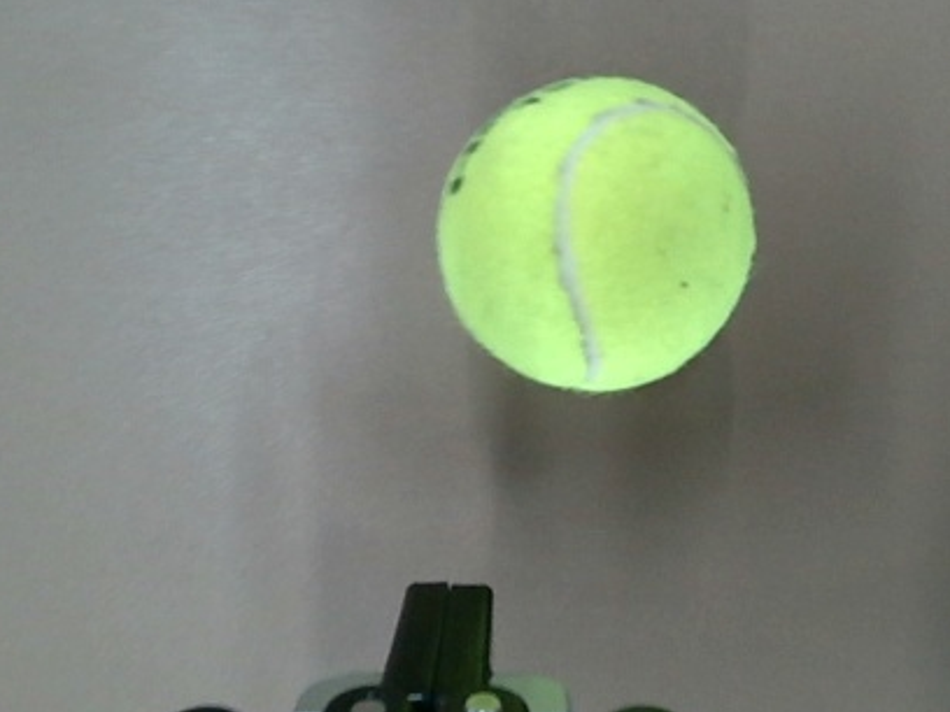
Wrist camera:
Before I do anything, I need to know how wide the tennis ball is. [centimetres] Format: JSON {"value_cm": 6}
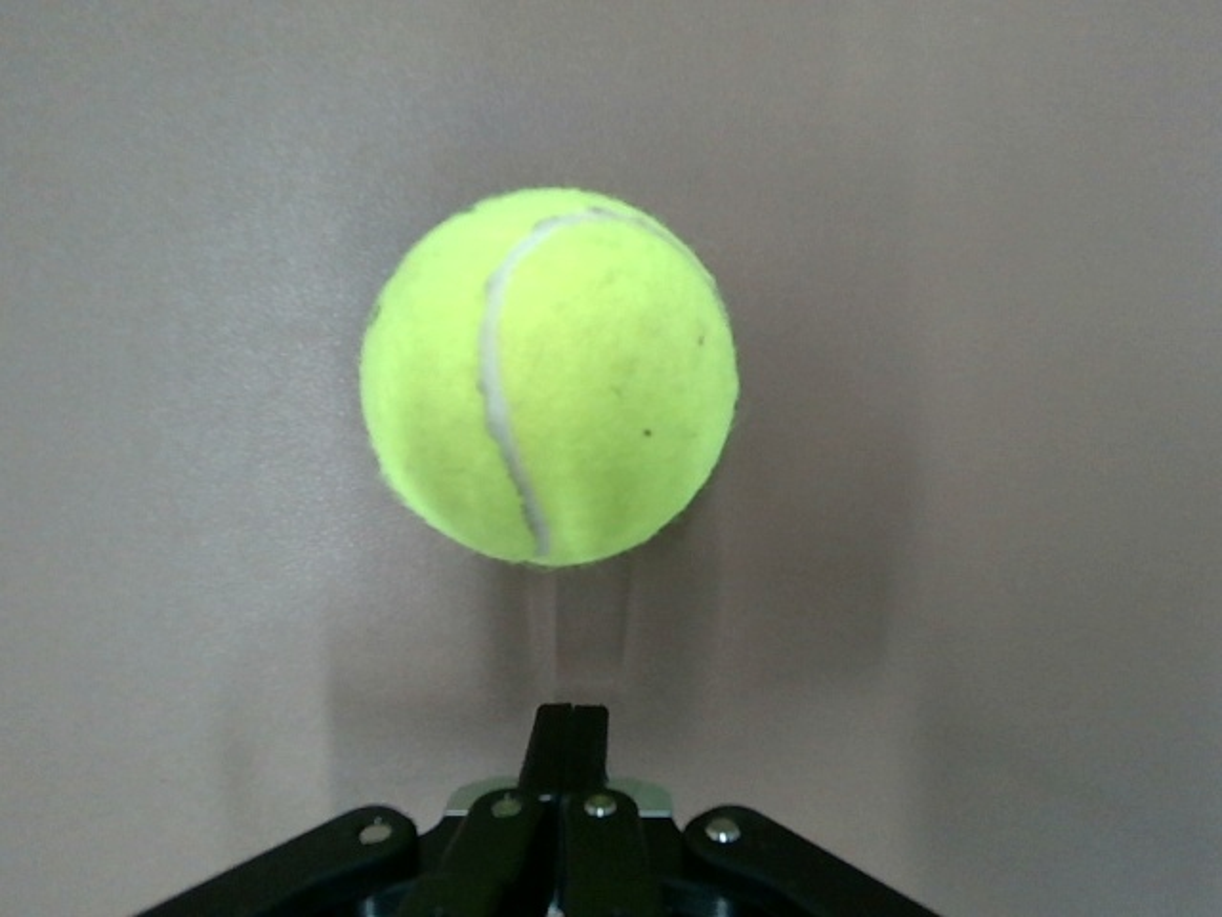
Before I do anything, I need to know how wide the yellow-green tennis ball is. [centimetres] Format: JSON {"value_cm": 6}
